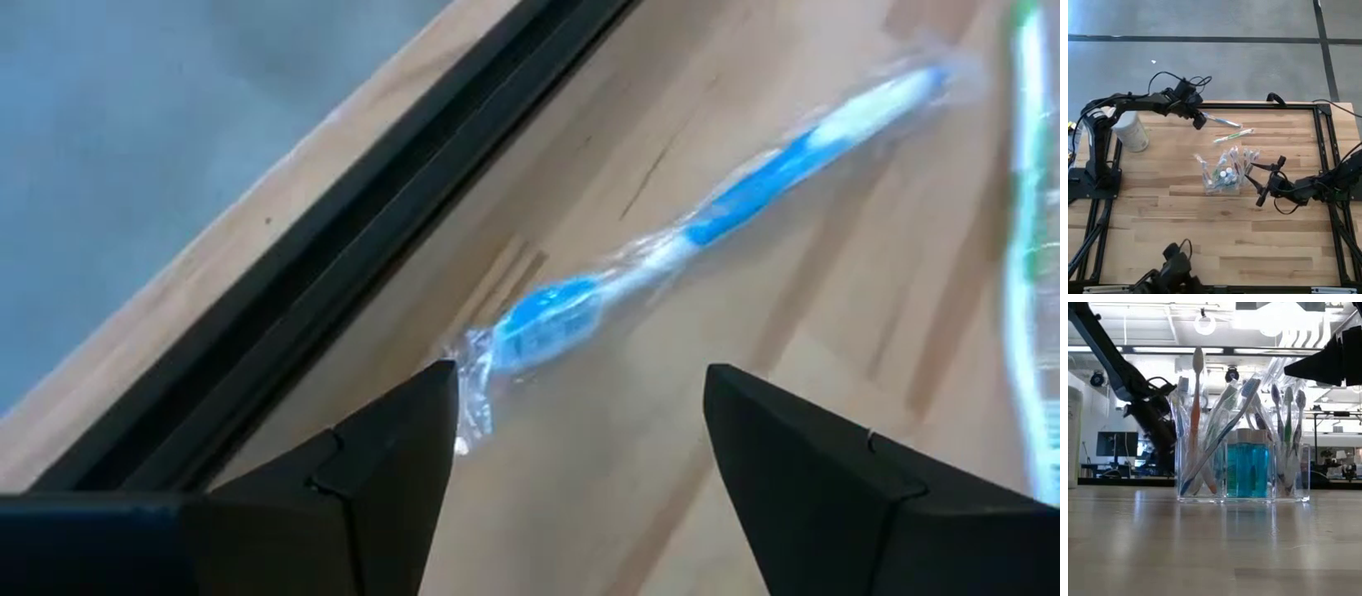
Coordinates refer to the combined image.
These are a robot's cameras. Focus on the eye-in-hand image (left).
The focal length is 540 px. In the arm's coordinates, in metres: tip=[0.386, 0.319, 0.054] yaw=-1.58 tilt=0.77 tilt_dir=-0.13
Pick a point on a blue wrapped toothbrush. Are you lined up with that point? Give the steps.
Blue wrapped toothbrush: at (695, 225)
Spot straight below the gripper: (561, 420)
Gap right in the picture ≈ 0.038 m
Gap up in the picture ≈ 0.054 m
Picture right, in the arm's axes = (cos(yaw), sin(yaw)) = (cos(-1.58), sin(-1.58)) = (-0.009, -1.000)
Picture up, in the arm's axes = (-sin(yaw), cos(yaw)) = (1.000, -0.009)
Move = gap right × picture right + gap up × picture up = 0.038 × (-0.009, -1.000) + 0.054 × (1.000, -0.009) = (0.054, -0.038) m
Goal = tip + move = (0.386, 0.319) + (0.054, -0.038) = (0.440, 0.281) m
Distance to move = √(0.054² + (-0.038)²) = 0.066 m
Lined up (within 0.02 m)? 0.066 ≥ 0.02, so no
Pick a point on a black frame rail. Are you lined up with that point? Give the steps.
Black frame rail: at (415, 182)
Spot straight below the gripper: (561, 420)
Gap right in the picture ≈ -0.039 m
Gap up in the picture ≈ 0.055 m
Picture right, in the arm's axes = (cos(yaw), sin(yaw)) = (cos(-1.58), sin(-1.58)) = (-0.009, -1.000)
Picture up, in the arm's axes = (-sin(yaw), cos(yaw)) = (1.000, -0.009)
Move = gap right × picture right + gap up × picture up = -0.039 × (-0.009, -1.000) + 0.055 × (1.000, -0.009) = (0.055, 0.039) m
Goal = tip + move = (0.386, 0.319) + (0.055, 0.039) = (0.441, 0.358) m
Distance to move = √(0.055² + 0.039²) = 0.067 m
Lined up (within 0.02 m)? 0.067 ≥ 0.02, so no
